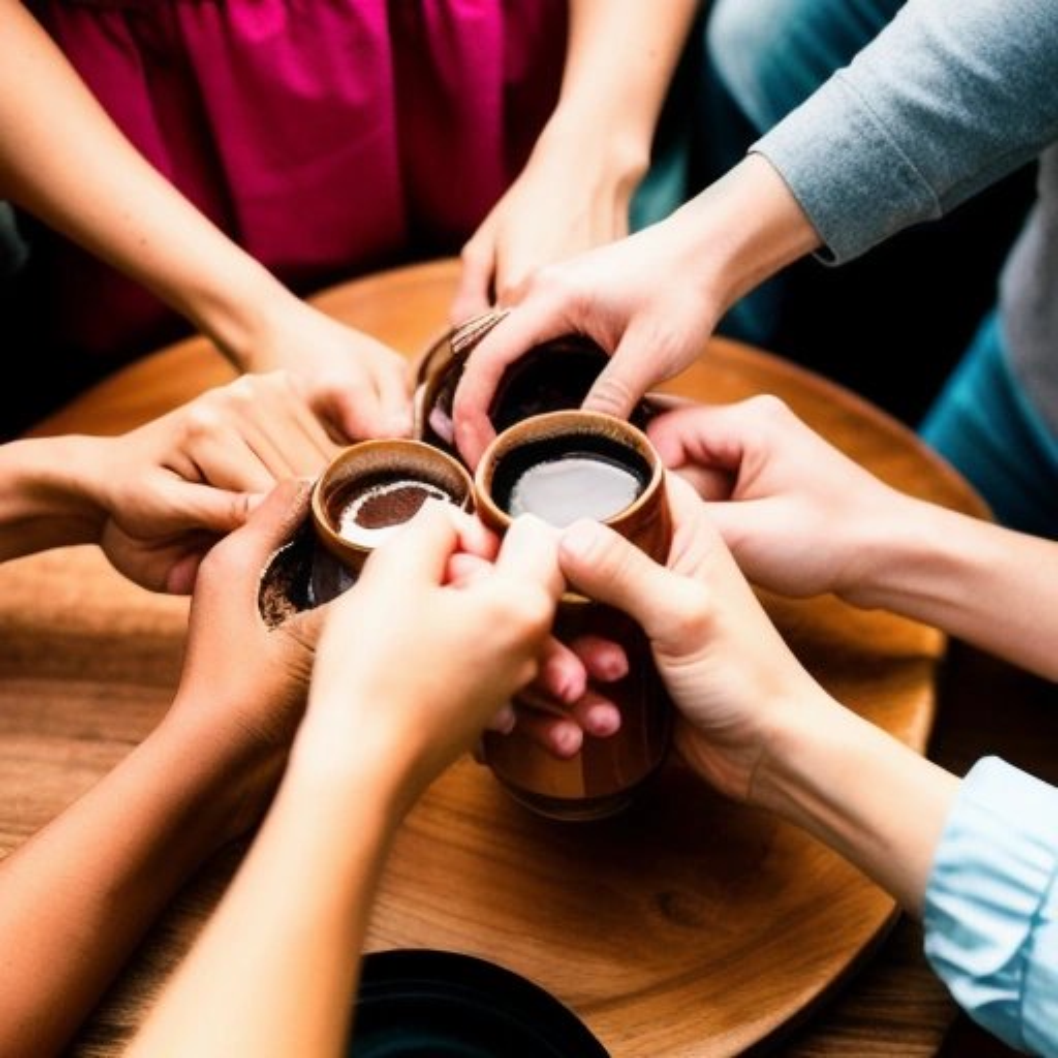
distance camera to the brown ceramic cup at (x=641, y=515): 80 centimeters
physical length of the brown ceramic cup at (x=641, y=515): 17 centimeters
